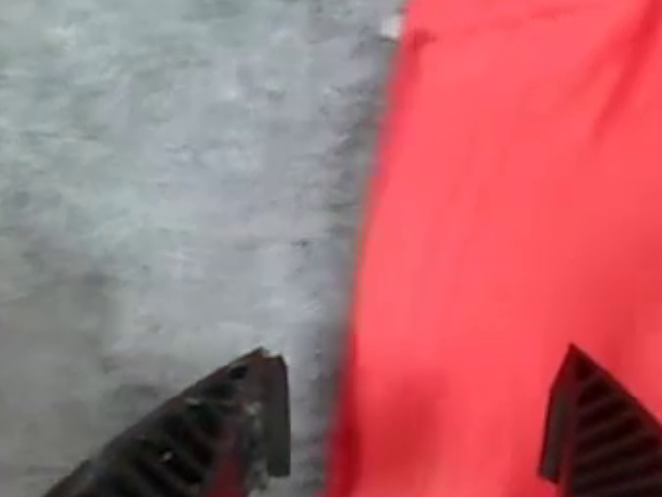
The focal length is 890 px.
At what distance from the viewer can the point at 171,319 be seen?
0.545 ft

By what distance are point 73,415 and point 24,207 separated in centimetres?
4.3

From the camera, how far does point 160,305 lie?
165mm

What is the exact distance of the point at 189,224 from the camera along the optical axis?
0.16 meters

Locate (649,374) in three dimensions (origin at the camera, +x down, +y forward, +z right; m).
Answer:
(0.024, 0.171, 0.061)

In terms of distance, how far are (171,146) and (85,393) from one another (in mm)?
53

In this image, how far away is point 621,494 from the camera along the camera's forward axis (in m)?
0.10

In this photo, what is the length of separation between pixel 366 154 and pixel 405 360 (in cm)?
4.0

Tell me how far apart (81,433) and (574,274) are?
0.325 ft

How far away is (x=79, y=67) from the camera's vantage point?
0.476 feet

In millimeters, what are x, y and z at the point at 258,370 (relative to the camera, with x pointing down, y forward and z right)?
(17, 127, -10)

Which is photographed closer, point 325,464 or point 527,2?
point 527,2

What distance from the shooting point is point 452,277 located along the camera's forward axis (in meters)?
0.16

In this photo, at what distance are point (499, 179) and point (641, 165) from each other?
2.5 centimetres

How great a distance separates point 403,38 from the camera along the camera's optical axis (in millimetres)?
147

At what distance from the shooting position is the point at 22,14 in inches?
5.55

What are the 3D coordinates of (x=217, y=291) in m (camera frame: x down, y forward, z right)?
(0.008, 0.165, -0.021)

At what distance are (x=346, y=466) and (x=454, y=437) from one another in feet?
0.07

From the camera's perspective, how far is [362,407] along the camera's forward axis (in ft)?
0.55

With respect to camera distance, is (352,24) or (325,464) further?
(325,464)
